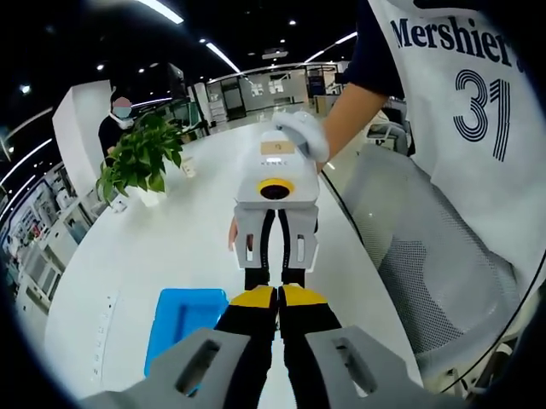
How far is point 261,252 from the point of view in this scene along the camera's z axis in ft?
0.547

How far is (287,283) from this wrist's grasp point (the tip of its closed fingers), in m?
0.041

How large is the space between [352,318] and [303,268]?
14.2 centimetres

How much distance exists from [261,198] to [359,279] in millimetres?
224

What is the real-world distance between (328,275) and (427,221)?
0.200m

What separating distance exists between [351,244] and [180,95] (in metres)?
1.899

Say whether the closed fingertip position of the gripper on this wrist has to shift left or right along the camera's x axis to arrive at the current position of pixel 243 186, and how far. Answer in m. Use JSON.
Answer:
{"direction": "left", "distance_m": 0.028}

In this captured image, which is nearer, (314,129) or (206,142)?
(314,129)

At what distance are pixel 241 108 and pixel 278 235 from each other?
6320mm

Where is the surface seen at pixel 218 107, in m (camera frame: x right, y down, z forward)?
(-2.026, -3.442, 5.472)

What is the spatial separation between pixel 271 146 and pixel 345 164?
2470 mm

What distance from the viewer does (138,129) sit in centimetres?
45.8

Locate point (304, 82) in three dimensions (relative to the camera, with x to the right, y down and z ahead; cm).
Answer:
(97.7, -418.6, 504.3)

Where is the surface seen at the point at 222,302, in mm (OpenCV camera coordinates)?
(-79, 142, 228)

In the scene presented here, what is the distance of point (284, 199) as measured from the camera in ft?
0.498

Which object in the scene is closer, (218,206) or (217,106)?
(218,206)

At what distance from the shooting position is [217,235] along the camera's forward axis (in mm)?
405

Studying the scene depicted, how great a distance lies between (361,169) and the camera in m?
0.365

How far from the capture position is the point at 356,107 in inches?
9.43

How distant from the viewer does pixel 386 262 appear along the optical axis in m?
0.279

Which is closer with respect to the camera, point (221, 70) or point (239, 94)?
point (221, 70)

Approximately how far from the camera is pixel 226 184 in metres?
0.614

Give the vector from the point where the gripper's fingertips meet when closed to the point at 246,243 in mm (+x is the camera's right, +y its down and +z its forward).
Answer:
(-33, -22, 54)

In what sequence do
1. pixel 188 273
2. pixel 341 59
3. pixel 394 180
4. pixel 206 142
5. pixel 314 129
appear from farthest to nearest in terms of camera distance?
pixel 341 59
pixel 206 142
pixel 188 273
pixel 394 180
pixel 314 129

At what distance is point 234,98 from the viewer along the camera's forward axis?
5331 millimetres

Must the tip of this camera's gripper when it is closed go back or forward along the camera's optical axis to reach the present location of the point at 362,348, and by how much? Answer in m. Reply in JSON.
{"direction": "back", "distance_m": 0.073}

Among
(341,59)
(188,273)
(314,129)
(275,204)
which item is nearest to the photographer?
(314,129)
